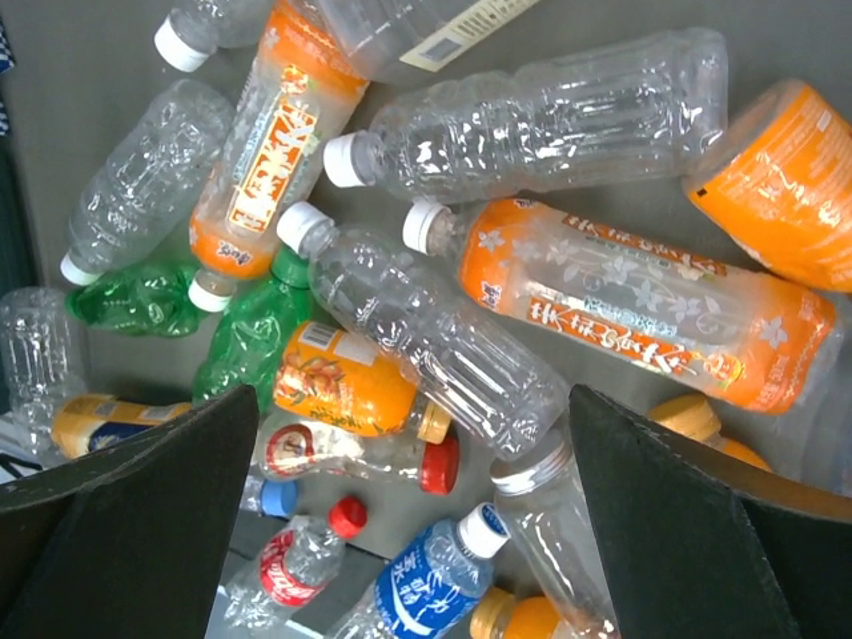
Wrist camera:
If each had a box made to fit it snugly and you swapped their boxes, which would rattle around loosely, the flower-printed orange bottle @ 740,336 or the red cap @ 348,518? Return JSON. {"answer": "the red cap"}
Would an on-camera flash light the red cap @ 348,518 more strongly than the small orange bottle @ 687,416? Return JSON. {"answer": "no"}
Which way in the image should the flower-printed orange bottle @ 740,336 be dragged so it ends up nearer the red cap @ 348,518, left or right? Return JSON. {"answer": "left"}
With y measured upward from the image's bottom edge, which of the red cap @ 348,518 or the flower-printed orange bottle @ 740,336 comes first when sorting by y ascending? Return JSON. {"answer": "the red cap"}
Does `assert z(the small orange bottle @ 687,416) <= z(the red cap @ 348,518)` pass, with z the distance along the camera's optical axis? Return JSON. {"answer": "yes"}
Which direction, left or right as seen in the image, should the red cap @ 348,518 be nudged to get it farther from the small orange bottle @ 687,416? Return JSON. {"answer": "left"}
